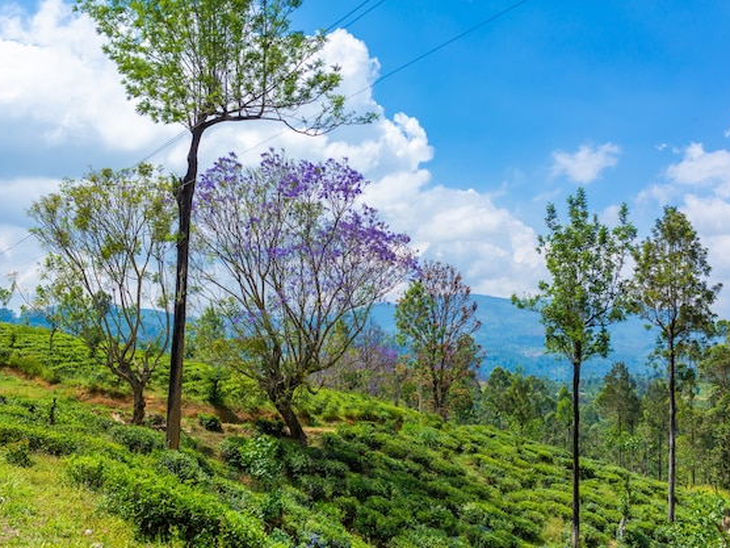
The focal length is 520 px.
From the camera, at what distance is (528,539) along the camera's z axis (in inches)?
681

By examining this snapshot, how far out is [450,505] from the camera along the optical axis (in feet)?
56.8

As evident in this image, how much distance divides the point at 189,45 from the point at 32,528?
11020 mm

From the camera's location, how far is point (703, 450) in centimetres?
5317

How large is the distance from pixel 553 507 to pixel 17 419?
18467mm

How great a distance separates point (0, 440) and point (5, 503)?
173 inches

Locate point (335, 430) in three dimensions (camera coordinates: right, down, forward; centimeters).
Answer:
(-125, 665, 2213)

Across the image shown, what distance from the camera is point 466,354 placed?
120ft

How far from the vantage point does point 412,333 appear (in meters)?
35.6

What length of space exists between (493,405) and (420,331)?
30.3 metres

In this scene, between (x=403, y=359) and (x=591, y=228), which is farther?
(x=403, y=359)

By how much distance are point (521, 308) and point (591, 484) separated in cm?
1628

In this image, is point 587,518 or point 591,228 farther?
point 587,518

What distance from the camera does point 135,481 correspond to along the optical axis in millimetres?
8161

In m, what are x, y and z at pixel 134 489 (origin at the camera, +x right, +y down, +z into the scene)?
(-3.52, 3.29, 8.02)

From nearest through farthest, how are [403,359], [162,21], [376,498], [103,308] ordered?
[162,21] < [376,498] < [103,308] < [403,359]

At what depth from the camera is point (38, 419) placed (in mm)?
13856

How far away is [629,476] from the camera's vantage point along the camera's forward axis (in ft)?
98.3

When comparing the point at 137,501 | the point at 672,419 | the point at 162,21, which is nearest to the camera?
the point at 137,501

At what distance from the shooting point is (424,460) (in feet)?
70.1

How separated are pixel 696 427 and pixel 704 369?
11.2 metres

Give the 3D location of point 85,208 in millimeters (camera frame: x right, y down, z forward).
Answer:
(-9115, -2141, 17200)

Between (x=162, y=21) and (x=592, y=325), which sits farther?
(x=592, y=325)
